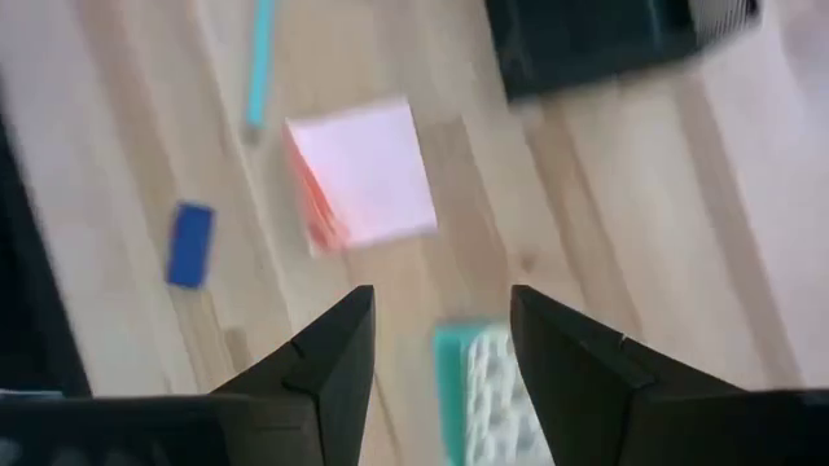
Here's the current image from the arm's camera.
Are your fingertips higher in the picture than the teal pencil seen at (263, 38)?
No.

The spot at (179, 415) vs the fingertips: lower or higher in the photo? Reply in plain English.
The spot at (179, 415) is lower in the photo.

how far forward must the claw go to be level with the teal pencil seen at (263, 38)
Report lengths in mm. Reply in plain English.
Projected onto the approach axis, the distance from the fingertips to the teal pencil seen at (263, 38) comes to 178 millimetres.

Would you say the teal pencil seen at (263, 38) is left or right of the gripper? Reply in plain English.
Aligning the TCP with the teal pencil seen at (263, 38) requires a shift to the left.

